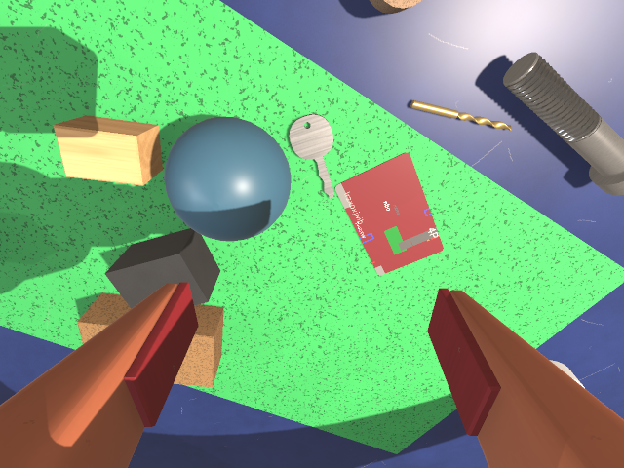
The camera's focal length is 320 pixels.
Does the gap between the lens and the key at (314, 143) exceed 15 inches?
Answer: no
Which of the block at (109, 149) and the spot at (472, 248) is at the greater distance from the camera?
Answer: spot at (472, 248)
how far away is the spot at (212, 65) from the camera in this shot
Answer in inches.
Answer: 7.3
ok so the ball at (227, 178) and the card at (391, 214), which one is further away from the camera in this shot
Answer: card
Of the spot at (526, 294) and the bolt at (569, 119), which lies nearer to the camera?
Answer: bolt at (569, 119)
